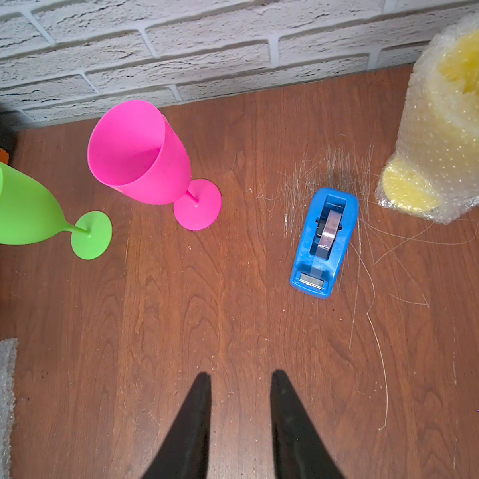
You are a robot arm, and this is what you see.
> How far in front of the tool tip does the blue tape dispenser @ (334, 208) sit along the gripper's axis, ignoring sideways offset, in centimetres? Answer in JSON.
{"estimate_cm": 23.4}
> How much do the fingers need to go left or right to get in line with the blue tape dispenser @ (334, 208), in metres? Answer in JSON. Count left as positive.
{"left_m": -0.105}
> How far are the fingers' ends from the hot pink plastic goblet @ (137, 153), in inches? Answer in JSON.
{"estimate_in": 10.7}
